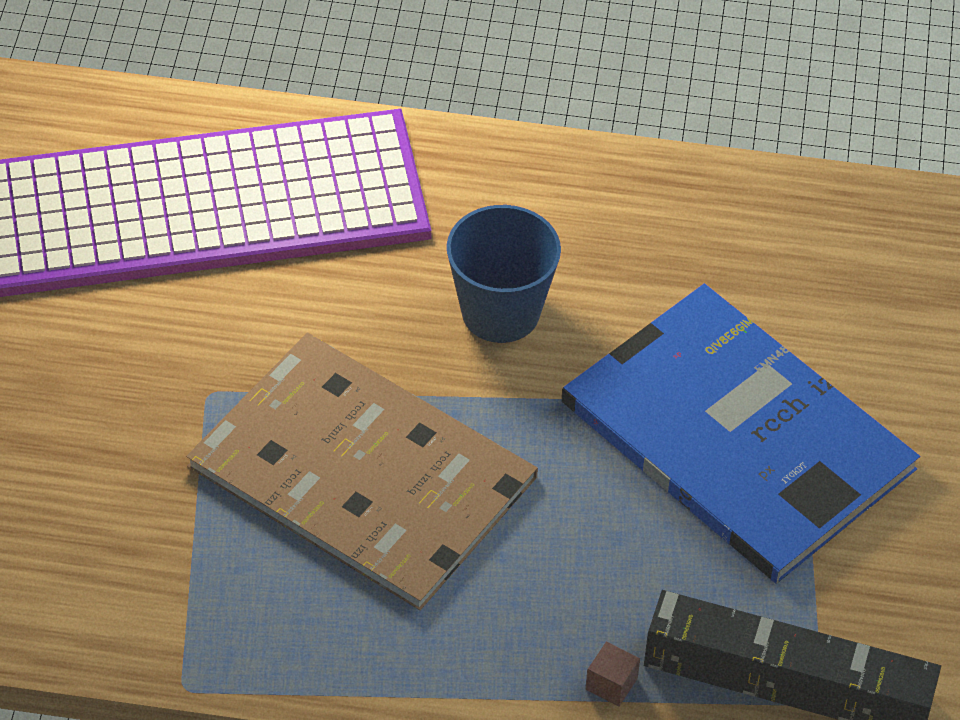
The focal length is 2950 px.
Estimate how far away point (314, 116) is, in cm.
234.4
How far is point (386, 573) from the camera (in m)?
2.059
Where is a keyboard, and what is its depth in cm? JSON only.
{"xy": [208, 201], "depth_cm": 226.3}
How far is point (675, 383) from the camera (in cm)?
216.5
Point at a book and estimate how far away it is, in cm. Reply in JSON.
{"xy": [740, 431], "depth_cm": 213.9}
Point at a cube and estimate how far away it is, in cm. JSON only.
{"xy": [612, 673], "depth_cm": 199.7}
